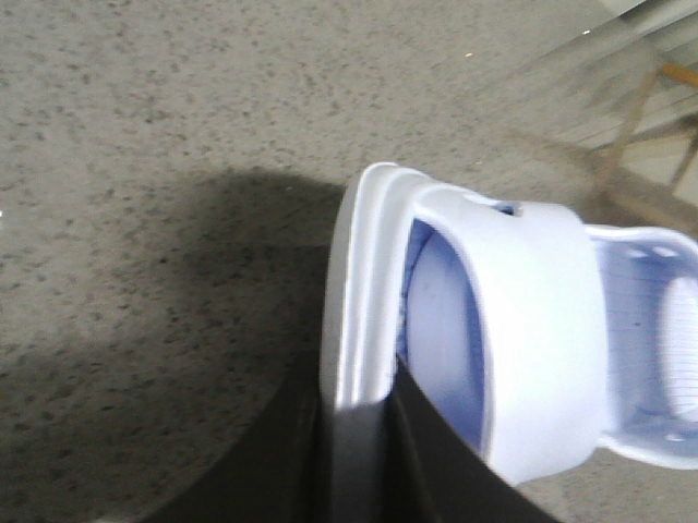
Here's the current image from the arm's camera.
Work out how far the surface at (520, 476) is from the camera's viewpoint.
137 mm
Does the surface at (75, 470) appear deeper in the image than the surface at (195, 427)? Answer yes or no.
No
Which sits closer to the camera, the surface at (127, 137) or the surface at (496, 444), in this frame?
The surface at (496, 444)
